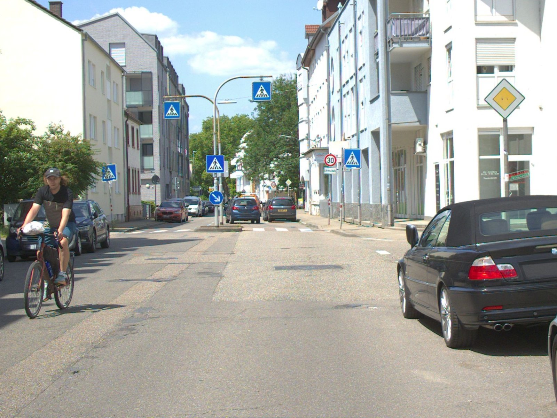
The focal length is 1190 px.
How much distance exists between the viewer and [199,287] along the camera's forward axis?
1867cm

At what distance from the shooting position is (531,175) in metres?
40.0

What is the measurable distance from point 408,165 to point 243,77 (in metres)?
8.69

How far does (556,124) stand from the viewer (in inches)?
1566

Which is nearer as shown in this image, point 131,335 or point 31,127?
point 131,335

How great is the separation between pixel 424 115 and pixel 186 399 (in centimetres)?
3789

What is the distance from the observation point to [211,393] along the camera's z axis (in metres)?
8.82

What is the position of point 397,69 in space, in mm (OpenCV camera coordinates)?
(4546, -5271, 45567)

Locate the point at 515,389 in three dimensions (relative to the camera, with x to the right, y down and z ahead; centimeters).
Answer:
(182, 138, 921)

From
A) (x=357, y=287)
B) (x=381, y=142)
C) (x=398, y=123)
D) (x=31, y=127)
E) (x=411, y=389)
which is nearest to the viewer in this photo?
(x=411, y=389)

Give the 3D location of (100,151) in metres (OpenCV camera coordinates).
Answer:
(-8.15, -2.62, 54.52)

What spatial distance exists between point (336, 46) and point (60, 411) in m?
65.0

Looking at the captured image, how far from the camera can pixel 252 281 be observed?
19.8 metres

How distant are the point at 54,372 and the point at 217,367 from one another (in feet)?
4.49

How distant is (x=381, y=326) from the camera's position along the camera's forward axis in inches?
530

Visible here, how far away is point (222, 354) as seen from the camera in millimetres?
11062

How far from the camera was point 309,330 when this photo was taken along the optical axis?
1305 cm

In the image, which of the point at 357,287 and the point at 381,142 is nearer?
the point at 357,287

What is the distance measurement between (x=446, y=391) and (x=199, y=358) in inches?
97.7

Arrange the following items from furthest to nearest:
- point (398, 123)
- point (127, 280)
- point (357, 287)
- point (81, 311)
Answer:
point (398, 123) → point (127, 280) → point (357, 287) → point (81, 311)

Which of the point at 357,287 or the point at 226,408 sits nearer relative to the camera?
the point at 226,408

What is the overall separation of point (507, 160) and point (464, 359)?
31249 millimetres

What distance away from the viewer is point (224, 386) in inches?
363
